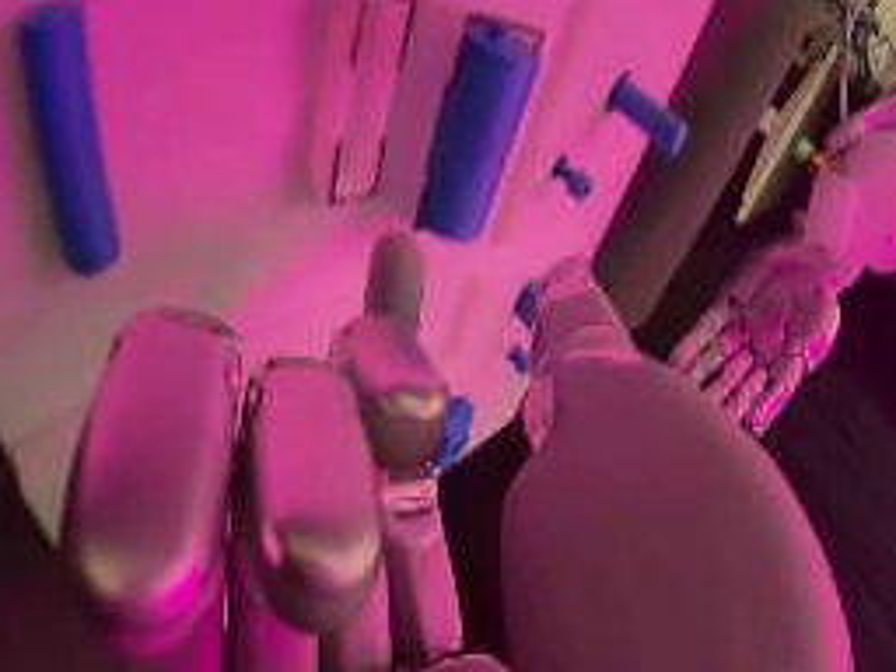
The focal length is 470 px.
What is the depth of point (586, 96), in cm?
21.2
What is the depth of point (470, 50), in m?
0.129
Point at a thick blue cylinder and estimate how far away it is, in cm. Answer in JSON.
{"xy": [491, 78], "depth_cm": 13.2}
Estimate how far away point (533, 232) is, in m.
0.262
